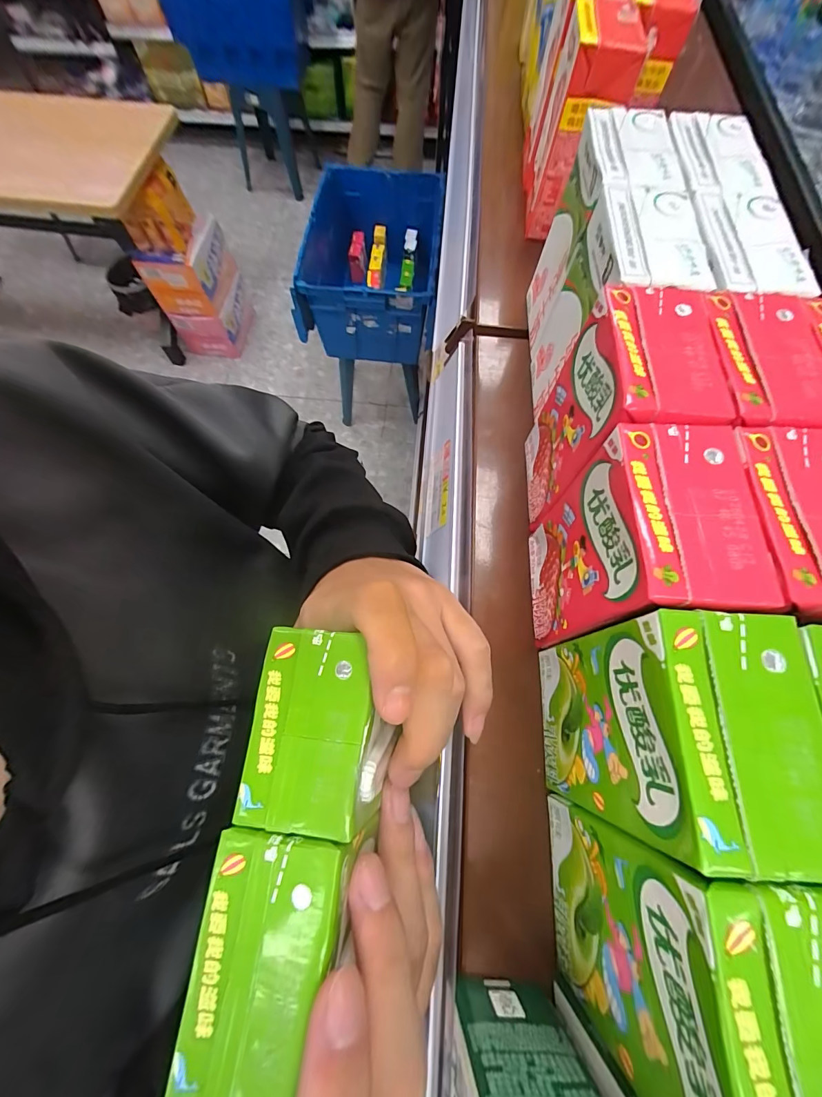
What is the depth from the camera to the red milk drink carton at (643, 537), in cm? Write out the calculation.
Opposite edges: (530, 587), (783, 589)
Real size across the view ≈ 10.7 cm
Size in pixels = √((783 − 530)² + (589 − 587)²) = 253 px
Focal length ≈ 400 px
Depth = focal length × real size ÷ size in pixels = 400 × 10.7 ÷ 253 = 16.9 cm
